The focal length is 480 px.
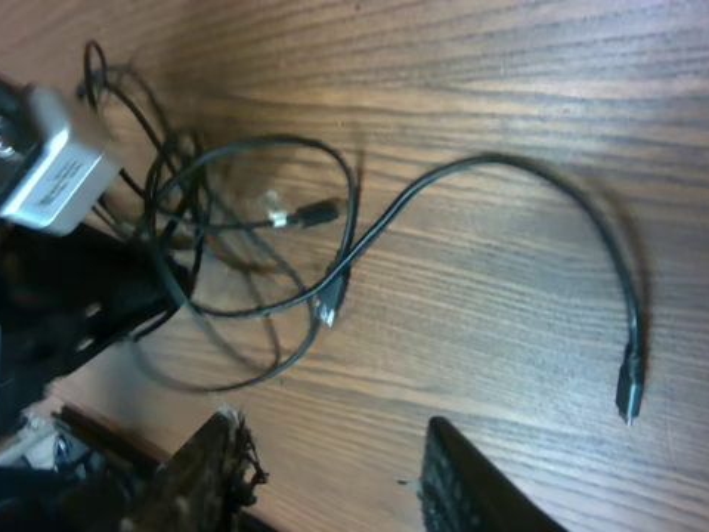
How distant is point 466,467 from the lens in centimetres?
7.2

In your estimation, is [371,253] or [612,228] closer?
[612,228]

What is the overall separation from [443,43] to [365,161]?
0.068m

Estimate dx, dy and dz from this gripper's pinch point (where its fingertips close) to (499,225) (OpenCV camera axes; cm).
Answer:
(7.1, -5.3, 13.0)

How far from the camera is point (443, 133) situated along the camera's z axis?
0.736 feet

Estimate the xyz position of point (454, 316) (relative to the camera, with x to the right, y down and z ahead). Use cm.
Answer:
(5.3, 2.7, 25.5)

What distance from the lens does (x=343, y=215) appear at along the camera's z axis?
270 millimetres

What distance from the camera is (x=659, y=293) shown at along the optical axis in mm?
200

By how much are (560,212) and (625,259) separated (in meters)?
0.032

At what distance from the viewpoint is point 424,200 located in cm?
24.1

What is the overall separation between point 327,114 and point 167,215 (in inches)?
6.13

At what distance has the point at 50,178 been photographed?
166mm

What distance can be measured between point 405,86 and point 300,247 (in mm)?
116

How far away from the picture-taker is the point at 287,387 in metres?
0.348

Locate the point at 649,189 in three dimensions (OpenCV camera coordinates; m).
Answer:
(0.115, -0.030, 0.189)

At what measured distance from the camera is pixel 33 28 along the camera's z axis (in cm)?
36.3

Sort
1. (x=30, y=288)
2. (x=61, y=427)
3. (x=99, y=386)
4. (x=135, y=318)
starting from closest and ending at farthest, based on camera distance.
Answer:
1. (x=30, y=288)
2. (x=135, y=318)
3. (x=99, y=386)
4. (x=61, y=427)

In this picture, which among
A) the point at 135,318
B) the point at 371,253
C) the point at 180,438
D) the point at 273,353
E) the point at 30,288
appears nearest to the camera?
the point at 30,288

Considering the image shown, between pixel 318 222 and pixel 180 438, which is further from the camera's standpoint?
pixel 180 438

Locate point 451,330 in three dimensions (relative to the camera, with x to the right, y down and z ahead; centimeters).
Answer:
(5.2, 3.4, 25.9)

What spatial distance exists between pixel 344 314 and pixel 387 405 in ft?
0.212

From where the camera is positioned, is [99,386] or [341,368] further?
[99,386]

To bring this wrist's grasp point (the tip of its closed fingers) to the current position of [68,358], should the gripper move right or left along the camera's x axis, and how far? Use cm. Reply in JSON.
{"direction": "left", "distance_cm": 12.8}

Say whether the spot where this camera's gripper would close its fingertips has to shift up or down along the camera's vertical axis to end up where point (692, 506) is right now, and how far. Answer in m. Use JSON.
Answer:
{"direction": "down", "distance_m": 0.076}

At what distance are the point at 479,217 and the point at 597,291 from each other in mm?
61

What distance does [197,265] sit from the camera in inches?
13.94

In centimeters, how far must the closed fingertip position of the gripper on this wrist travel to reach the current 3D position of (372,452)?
24.7
